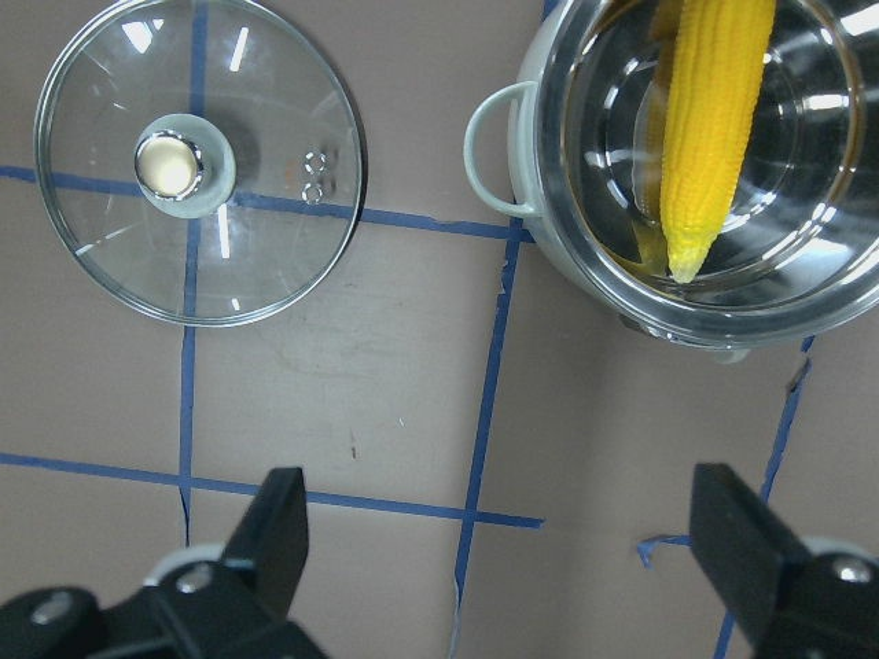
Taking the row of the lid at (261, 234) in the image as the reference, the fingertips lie below it.
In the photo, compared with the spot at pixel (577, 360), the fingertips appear lower.
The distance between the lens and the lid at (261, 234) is 48.2 centimeters.
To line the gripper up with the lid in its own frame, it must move 4.0 centimeters up.
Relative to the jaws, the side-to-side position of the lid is 16.1 centimeters to the left.
